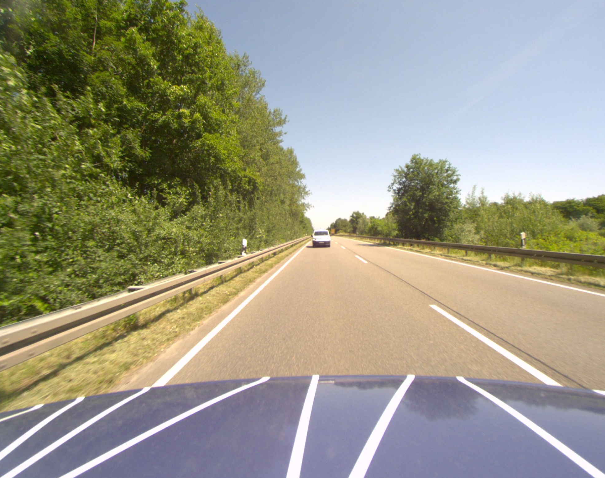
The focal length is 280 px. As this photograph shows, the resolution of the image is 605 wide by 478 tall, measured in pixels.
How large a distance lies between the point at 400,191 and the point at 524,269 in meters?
20.0

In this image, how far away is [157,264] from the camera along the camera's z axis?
367 inches

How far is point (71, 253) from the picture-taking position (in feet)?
21.6

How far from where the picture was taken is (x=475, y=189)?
40000mm

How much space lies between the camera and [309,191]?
186 feet

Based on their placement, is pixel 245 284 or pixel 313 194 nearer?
pixel 245 284

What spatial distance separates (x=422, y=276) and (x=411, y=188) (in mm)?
20103

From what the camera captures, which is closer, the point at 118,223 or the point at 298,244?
the point at 118,223

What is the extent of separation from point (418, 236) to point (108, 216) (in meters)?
24.7

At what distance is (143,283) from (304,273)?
5.59 metres

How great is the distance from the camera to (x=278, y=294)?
7698 mm

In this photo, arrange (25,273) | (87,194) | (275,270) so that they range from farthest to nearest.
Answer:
(275,270)
(87,194)
(25,273)

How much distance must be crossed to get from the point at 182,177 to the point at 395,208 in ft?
71.7

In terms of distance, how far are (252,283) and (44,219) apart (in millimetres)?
5166

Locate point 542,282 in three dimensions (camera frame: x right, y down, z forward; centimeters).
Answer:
(701, 127, 784)

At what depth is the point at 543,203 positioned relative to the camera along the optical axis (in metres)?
32.2

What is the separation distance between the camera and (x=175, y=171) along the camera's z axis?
15.9 m

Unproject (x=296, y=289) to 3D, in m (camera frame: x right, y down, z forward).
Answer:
(-0.14, 1.47, 8.23)

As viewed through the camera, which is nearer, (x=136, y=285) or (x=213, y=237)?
(x=136, y=285)

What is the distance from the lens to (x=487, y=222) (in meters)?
34.7

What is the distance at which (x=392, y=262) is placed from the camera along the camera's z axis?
13.7 m

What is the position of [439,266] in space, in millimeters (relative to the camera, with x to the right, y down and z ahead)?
(5962, 1209, 11912)

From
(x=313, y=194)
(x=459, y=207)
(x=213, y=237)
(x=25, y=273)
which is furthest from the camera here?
(x=313, y=194)
